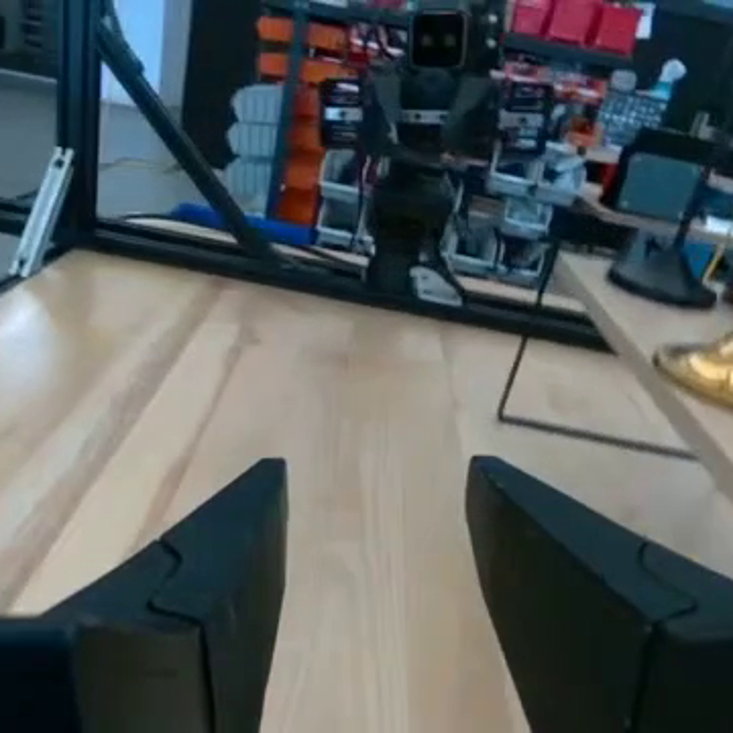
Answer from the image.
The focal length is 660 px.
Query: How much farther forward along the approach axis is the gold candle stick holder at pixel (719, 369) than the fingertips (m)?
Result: 0.180 m
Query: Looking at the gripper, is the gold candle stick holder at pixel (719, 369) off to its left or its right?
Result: right
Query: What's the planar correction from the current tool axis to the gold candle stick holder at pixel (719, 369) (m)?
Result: right by 0.172 m / down by 0.047 m
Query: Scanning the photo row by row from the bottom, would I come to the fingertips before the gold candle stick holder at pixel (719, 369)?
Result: yes
